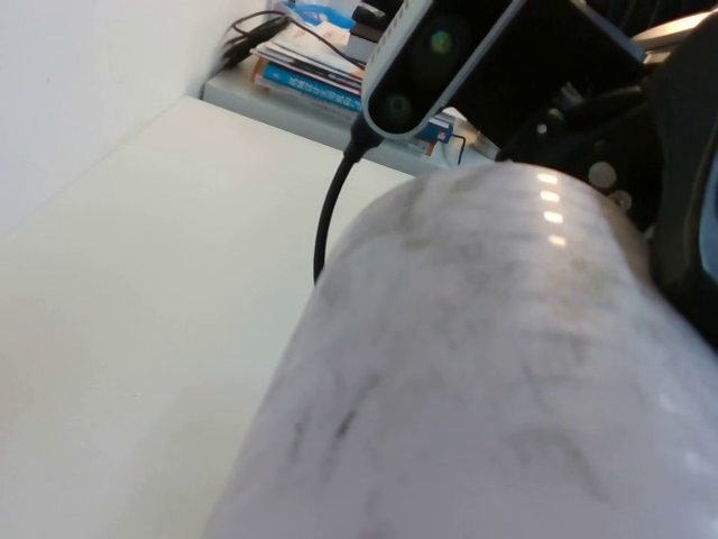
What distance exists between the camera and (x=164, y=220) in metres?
0.70

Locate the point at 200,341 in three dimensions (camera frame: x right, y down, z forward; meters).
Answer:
(-0.128, 0.053, 0.558)

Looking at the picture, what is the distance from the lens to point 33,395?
18.28 inches

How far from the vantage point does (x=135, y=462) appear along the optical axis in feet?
1.46

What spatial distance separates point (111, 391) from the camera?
0.49m

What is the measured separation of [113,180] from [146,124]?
0.16 metres

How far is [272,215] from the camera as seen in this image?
77.3 centimetres

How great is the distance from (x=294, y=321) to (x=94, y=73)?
0.32 m

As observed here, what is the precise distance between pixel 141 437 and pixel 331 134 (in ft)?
2.17

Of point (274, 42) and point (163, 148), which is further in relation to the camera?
point (274, 42)

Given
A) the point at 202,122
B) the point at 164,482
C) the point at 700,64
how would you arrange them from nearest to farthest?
the point at 700,64 < the point at 164,482 < the point at 202,122

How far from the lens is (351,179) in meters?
0.93

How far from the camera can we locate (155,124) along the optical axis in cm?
88.5

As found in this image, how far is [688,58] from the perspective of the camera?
0.14 meters

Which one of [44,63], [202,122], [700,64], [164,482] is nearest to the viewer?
[700,64]

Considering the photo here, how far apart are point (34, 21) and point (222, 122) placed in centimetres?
41.9

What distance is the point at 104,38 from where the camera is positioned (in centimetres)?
67.0

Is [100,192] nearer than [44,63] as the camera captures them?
No

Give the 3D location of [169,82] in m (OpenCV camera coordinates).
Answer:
(-0.242, -0.256, 0.890)

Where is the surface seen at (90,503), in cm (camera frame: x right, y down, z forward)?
(-15.9, 13.6, 41.0)

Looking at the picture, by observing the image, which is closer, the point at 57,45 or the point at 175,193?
the point at 57,45

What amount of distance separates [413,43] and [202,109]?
31.84 inches

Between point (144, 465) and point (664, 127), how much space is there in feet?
1.30
